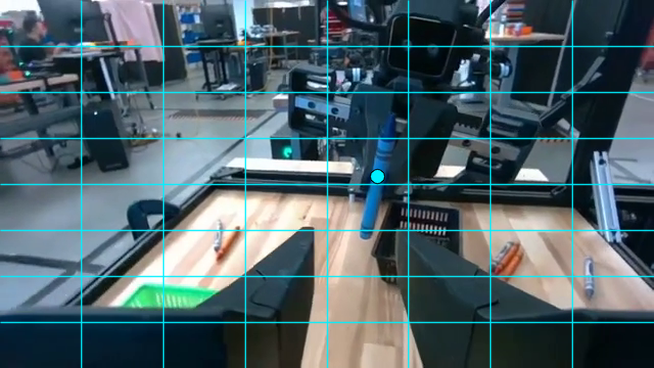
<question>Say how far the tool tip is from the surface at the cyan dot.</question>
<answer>approximately 8.1cm</answer>
